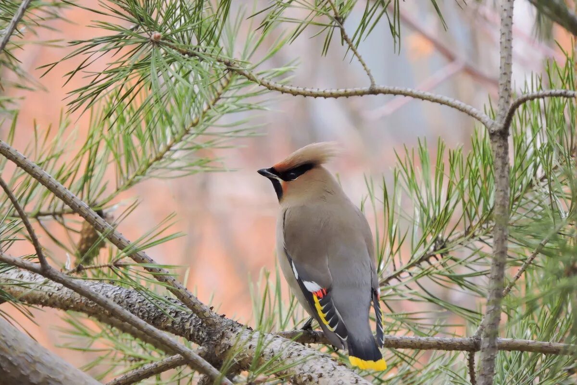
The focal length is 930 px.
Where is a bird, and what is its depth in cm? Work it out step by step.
Position in the image: (327, 252)
Opposite edges: (294, 152), (367, 368)
Apparent size = sqrt((367 - 294)^2 + (368 - 152)^2) = 228 px
Actual size: about 19.8 cm
Distance = focal length * actual size / apparent size = 930 * 19.8 / 228 = 80.8 cm
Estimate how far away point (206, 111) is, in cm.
72.2
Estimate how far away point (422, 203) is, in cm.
70.9
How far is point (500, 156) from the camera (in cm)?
51.5
